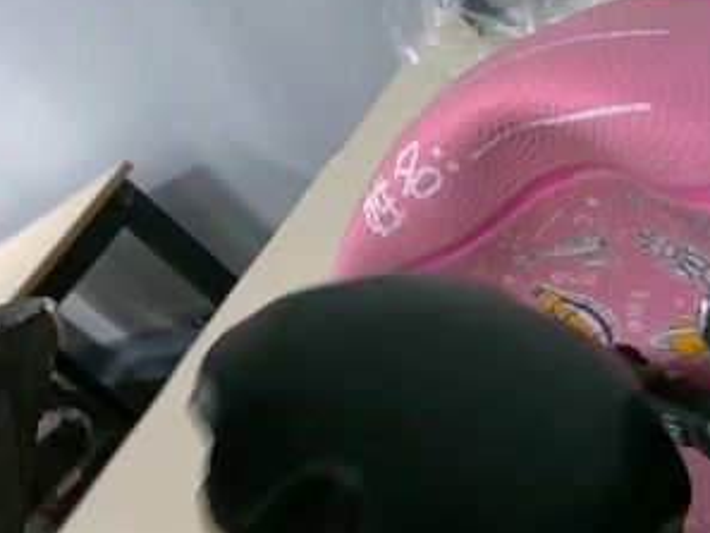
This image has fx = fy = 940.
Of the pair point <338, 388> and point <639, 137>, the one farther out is point <639, 137>.
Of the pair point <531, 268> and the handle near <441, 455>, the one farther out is point <531, 268>.
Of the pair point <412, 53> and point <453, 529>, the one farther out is point <412, 53>.
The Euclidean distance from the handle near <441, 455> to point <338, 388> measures 1.1 cm.
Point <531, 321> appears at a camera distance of 9.1 cm.
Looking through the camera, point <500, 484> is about 7.7 cm away.
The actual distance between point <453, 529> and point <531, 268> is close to 17.3 cm.
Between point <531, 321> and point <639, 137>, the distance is 12.1 cm.
